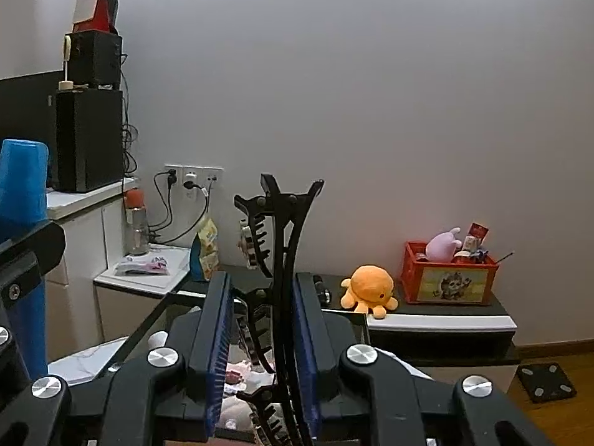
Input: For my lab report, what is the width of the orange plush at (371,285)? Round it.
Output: around 15 centimetres
